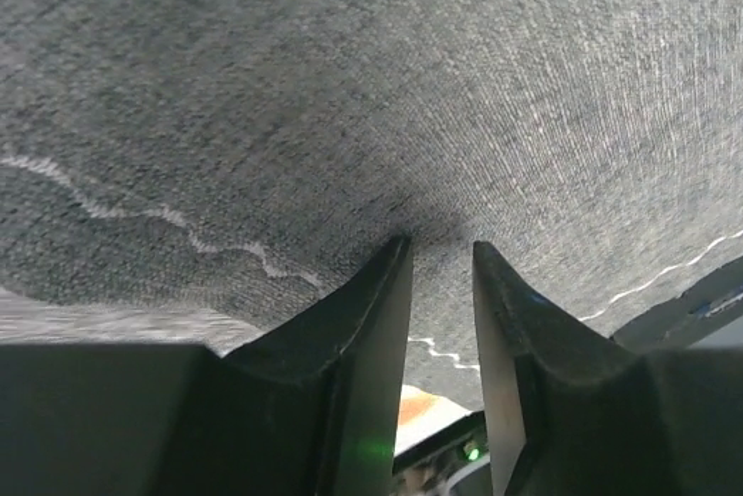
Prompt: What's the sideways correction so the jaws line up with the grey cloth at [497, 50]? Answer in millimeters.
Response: Looks like 12 mm to the right.

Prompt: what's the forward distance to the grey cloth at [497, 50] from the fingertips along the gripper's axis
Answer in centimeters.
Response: 0.9 cm in the pointing direction.

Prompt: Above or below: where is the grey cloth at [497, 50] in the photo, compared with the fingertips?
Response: In the photo, the grey cloth at [497, 50] is above the fingertips.

